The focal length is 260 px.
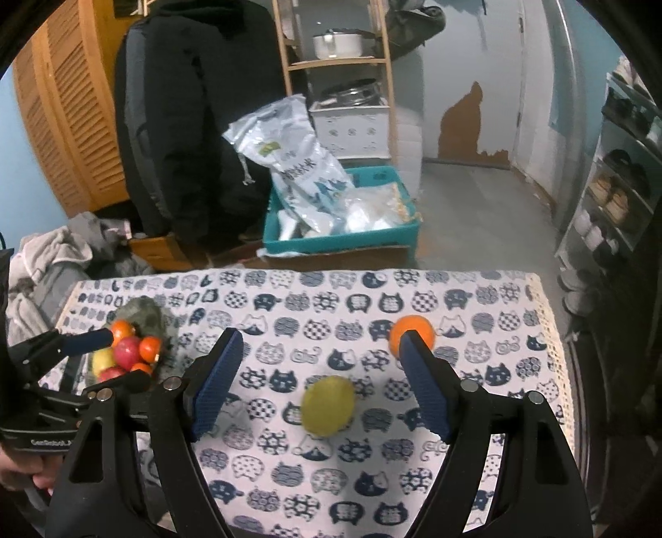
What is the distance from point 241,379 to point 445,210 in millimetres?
1149

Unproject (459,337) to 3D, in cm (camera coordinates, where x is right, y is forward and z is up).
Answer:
(20.8, 33.2, -10.3)

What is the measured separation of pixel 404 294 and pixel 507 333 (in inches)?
7.28

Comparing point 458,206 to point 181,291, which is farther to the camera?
point 458,206

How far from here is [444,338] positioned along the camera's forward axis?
337 mm

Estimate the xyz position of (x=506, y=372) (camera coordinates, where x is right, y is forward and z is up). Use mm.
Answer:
(266, 269, -149)

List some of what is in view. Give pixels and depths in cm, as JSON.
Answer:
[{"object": "mottled green bowl", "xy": [143, 315], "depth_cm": 44.8}, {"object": "cat-print-clothed bench", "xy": [290, 306], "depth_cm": 40.8}, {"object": "yellow-green round fruit", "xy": [328, 406], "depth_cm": 25.4}]

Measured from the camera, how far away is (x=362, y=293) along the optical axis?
0.400 m

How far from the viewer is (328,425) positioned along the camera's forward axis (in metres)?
0.247

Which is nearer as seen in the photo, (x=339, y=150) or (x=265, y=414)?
(x=265, y=414)

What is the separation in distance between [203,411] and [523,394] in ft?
1.264

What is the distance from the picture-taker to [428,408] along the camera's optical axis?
0.077 meters

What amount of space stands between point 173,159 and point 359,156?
518 millimetres

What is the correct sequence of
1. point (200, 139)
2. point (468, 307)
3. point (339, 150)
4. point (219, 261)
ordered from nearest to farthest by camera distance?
point (468, 307) < point (200, 139) < point (339, 150) < point (219, 261)

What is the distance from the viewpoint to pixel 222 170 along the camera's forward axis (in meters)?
0.635

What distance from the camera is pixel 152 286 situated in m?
0.477

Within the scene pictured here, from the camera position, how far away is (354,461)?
244 millimetres

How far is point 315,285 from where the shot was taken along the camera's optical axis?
1.367ft
